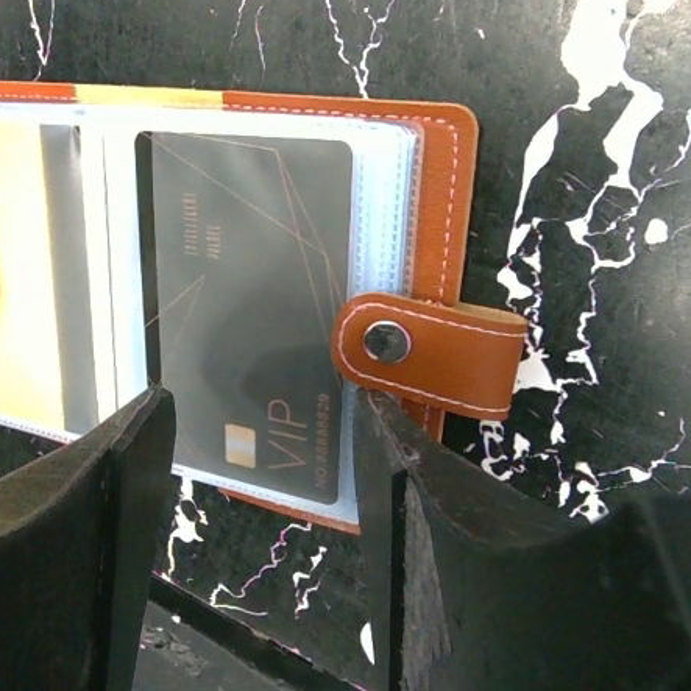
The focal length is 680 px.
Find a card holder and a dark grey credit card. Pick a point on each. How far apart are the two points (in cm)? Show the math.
Card holder: pixel (198, 234), depth ≈ 16.0 cm
Dark grey credit card: pixel (245, 198), depth ≈ 15.3 cm
Difference across the image ≈ 1.4 cm
Depth difference = 16.0 − 15.3 = 0.7 cm
Total distance = √(difference across the image² + depth difference²) = √(1.4² + 0.7²) = 1.6 cm
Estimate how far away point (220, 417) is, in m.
0.17
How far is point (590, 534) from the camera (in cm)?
4.0
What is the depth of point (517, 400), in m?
0.15
